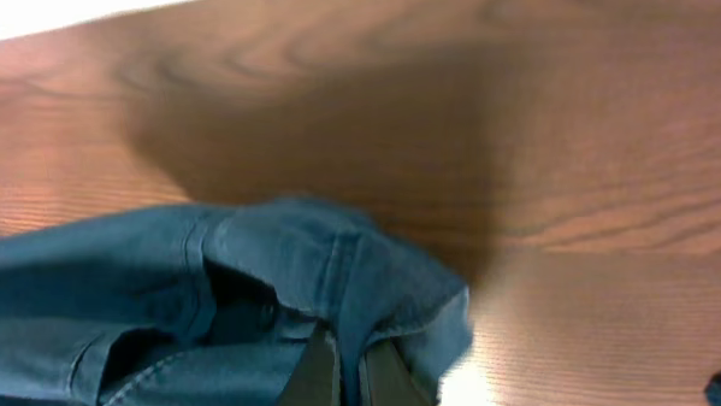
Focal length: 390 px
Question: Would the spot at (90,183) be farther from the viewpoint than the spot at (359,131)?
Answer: Yes

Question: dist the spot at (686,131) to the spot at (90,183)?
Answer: 75.8 centimetres

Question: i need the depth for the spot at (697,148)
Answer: 37.1 centimetres

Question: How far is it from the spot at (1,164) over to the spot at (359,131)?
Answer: 64.9 centimetres

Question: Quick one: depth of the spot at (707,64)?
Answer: 37.2 centimetres

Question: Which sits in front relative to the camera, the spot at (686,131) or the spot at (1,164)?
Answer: The spot at (686,131)

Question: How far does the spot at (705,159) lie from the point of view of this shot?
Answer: 36.9 centimetres

